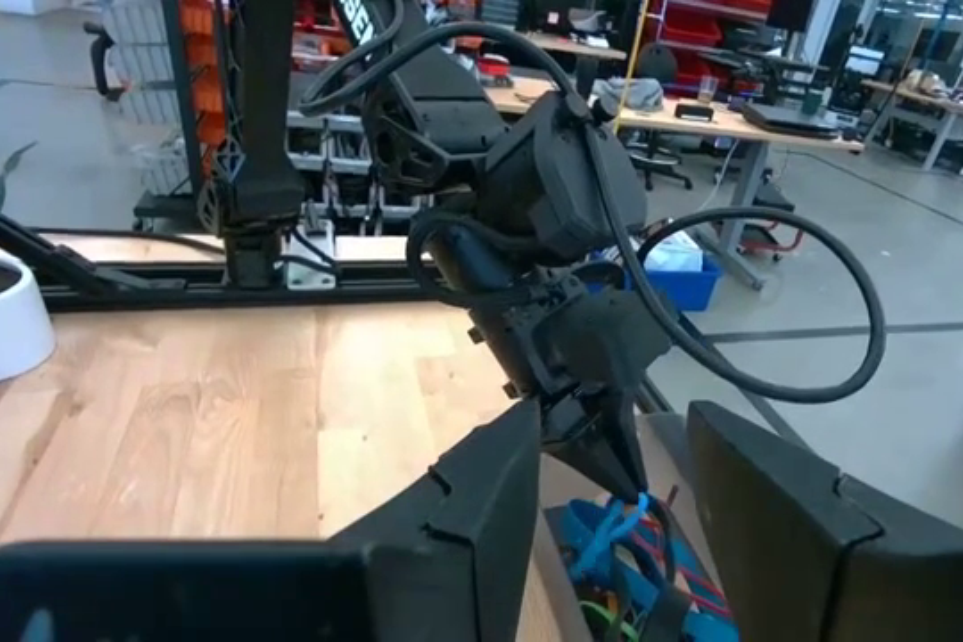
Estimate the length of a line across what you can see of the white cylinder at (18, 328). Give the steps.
Actual size ≈ 9.8 cm
Edge pixels: (18, 261), (18, 373)
Size in pixels = 373 - 261 = 112 px
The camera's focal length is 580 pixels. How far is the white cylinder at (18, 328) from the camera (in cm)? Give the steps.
Depth = focal length * actual size / size in pixels = 580 * 9.8 / 112 = 50.8 cm
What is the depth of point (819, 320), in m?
2.724
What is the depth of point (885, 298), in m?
3.054
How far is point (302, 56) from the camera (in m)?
2.024
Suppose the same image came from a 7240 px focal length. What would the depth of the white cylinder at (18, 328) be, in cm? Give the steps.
Depth = focal length * actual size / size in pixels = 7240 * 9.8 / 112 = 633.5 cm
